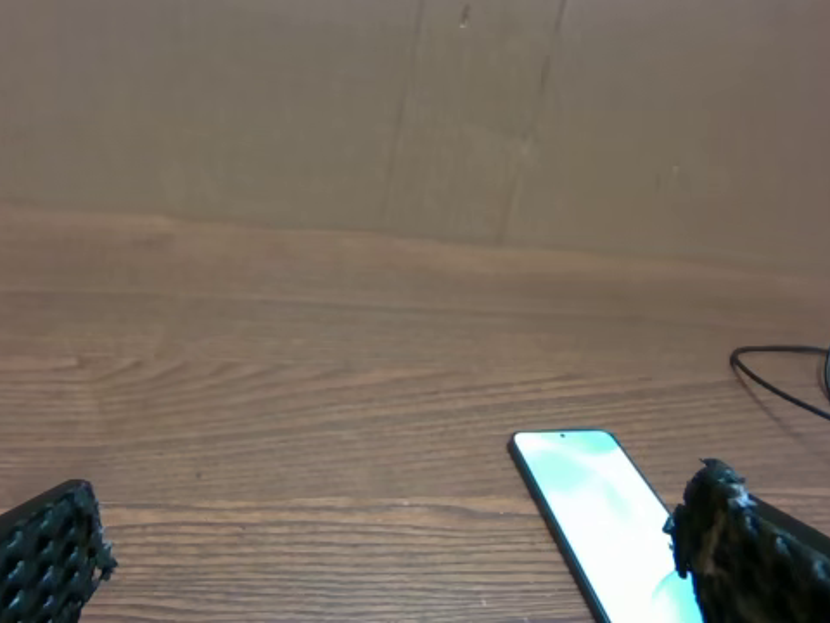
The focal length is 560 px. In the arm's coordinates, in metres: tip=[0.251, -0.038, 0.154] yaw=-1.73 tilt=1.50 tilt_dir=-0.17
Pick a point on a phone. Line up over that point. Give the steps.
Phone: at (604, 511)
Spot straight below the gripper: below the image
Gap right in the image ~ 0.161 m
Gap up in the image ~ 0.156 m
Image right, in the arm's axes = (cos(yaw), sin(yaw)) = (cos(-1.73), sin(-1.73)) = (-0.159, -0.987)
Image up, in the arm's axes = (-sin(yaw), cos(yaw)) = (0.987, -0.159)
Move = gap right * image right + gap up * image up = 0.161 * (-0.159, -0.987) + 0.156 * (0.987, -0.159) = (0.128, -0.184) m
New position = tip + move = (0.251, -0.038) + (0.128, -0.184) = (0.379, -0.222) m
Length of the move = sqrt(0.128**2 + (-0.184)**2) = 0.224 m
Lined up already (within 0.02 m)? 0.224 >= 0.02, so no
